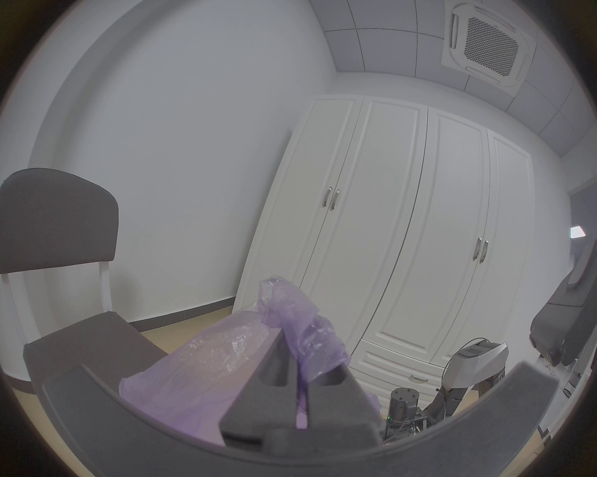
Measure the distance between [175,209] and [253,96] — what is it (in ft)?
2.710

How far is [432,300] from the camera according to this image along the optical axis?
57.4cm

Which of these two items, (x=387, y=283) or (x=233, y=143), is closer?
(x=387, y=283)

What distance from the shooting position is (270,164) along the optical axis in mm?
1173

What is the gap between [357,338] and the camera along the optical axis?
0.696 meters

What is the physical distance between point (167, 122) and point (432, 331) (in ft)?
5.001

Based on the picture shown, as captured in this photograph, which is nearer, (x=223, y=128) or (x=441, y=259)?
(x=441, y=259)

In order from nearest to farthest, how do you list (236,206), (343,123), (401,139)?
(401,139)
(343,123)
(236,206)

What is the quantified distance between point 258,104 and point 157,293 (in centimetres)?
129.9

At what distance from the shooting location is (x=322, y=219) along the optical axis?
822 millimetres

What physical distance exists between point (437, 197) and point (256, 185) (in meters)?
1.110

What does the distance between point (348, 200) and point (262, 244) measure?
548 millimetres

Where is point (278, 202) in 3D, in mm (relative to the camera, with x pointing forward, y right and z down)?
(936, -114, -215)

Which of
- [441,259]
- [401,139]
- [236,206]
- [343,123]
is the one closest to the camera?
[441,259]

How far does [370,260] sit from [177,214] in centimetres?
97.8

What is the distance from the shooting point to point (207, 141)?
69.2 centimetres

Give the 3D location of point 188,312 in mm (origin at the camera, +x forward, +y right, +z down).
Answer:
(916, -747, 501)

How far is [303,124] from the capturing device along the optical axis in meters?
0.909

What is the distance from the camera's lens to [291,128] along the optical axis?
1.206 metres

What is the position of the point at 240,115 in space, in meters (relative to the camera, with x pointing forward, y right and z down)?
(0.778, -0.341, -0.728)

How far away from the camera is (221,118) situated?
69.3cm

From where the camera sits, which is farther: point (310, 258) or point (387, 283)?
point (310, 258)
